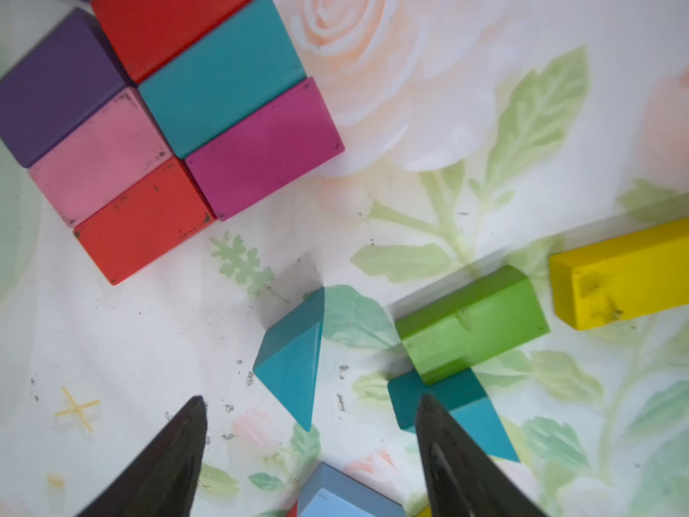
Is the green block near x=473, y=325 less than 6 centimetres from where the fingers end?
=> No.
Is the yellow block near x=647, y=270 less than 6 centimetres from where the fingers end?
=> No.
Is the teal triangle less than 2 centimetres from where the fingers end?
=> No.
